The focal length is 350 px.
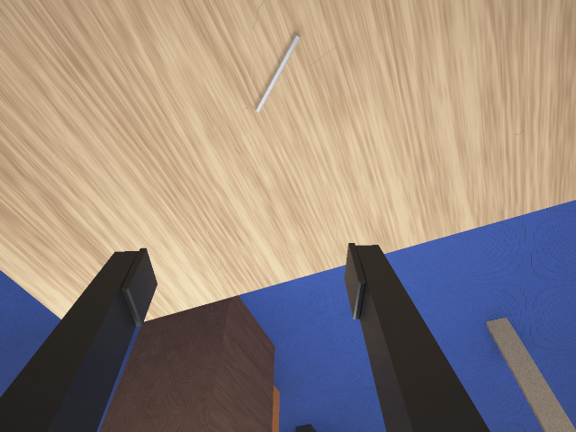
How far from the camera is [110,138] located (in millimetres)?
314

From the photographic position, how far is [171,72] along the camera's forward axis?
11.06 inches

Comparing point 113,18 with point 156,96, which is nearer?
point 113,18

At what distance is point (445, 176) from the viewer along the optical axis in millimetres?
337

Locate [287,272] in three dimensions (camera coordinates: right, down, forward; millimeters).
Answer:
(-1, 66, 413)

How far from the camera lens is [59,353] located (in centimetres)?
7.7

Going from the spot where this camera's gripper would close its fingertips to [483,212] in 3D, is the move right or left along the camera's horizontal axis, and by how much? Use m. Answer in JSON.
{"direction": "right", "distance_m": 0.214}

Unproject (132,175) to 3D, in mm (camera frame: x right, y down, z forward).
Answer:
(-149, -38, 336)

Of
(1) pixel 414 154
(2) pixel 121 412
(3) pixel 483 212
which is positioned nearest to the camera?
(1) pixel 414 154

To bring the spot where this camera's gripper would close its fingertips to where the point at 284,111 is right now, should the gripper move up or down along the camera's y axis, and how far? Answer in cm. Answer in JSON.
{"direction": "up", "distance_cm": 10.5}

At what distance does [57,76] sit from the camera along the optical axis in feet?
0.928

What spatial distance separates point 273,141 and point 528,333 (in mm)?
2252

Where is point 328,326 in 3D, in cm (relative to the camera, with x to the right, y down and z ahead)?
(22.4, 60.4, 192.1)

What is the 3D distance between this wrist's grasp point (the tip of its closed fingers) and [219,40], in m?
0.218

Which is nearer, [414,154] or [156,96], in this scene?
[156,96]

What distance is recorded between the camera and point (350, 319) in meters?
1.889

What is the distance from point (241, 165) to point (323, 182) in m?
0.080

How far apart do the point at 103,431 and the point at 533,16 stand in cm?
173.4

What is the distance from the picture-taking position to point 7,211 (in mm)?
361

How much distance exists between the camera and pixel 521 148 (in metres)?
0.320

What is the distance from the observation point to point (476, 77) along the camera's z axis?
0.283 meters

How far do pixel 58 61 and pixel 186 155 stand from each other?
0.119 m

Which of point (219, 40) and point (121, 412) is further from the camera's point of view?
point (121, 412)

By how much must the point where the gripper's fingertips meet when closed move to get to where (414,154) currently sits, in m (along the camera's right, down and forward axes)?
(0.129, -0.072, 0.210)

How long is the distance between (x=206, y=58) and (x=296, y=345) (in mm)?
1956

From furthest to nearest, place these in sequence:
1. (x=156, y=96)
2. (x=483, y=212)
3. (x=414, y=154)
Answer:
(x=483, y=212)
(x=414, y=154)
(x=156, y=96)

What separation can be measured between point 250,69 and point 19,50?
17.9cm
